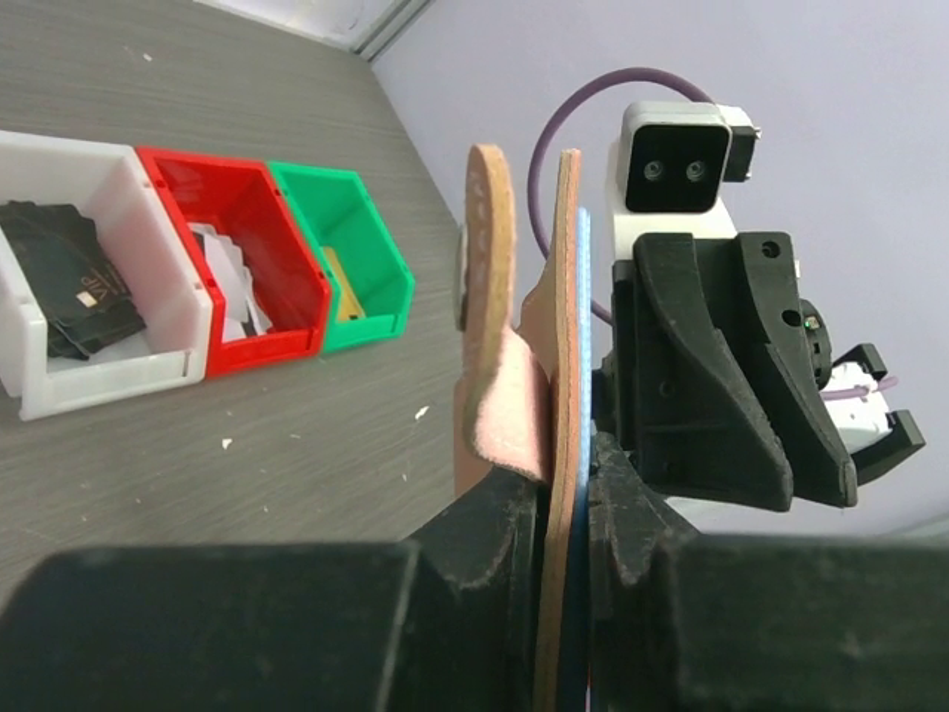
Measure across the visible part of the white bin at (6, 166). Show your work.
Real size: about 18.6 cm
Edges: (44, 136), (103, 403)
Apparent size = sqrt((103 - 44)^2 + (403 - 136)^2) = 273 px
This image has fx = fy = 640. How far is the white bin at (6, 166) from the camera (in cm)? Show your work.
Distance = focal length * real size / apparent size = 640 * 18.6 / 273 = 43.6 cm
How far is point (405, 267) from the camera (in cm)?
69.3
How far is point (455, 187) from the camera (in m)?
1.00
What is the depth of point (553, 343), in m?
0.11
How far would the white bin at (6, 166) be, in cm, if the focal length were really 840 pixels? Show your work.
Distance = focal length * real size / apparent size = 840 * 18.6 / 273 = 57.2 cm
